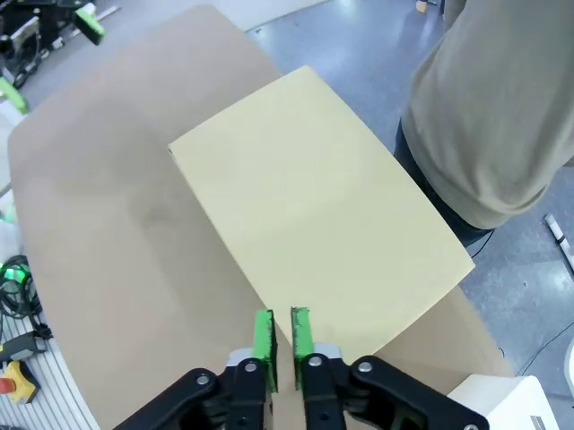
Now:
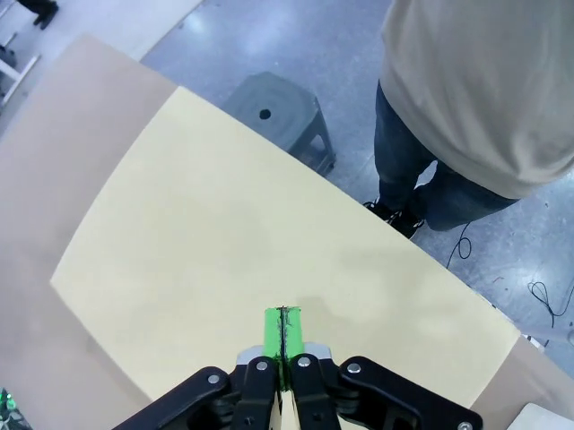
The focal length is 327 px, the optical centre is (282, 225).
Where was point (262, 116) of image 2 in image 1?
hidden
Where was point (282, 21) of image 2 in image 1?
[348, 57]
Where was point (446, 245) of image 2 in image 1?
hidden
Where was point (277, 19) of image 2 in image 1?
[343, 54]
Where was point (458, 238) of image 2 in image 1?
hidden
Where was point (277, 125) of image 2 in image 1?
hidden
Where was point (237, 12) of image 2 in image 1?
[310, 36]
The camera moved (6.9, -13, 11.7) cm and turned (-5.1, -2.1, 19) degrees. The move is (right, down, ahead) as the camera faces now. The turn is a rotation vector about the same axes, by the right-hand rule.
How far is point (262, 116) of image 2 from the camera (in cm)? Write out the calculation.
Match in image 1: hidden, so can't triangulate
Depth ≈ 97.2 cm
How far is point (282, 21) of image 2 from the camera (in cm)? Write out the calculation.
Match in image 1: (348, 57)
Lens distortion: too large to triangulate
Depth ≈ 136.6 cm
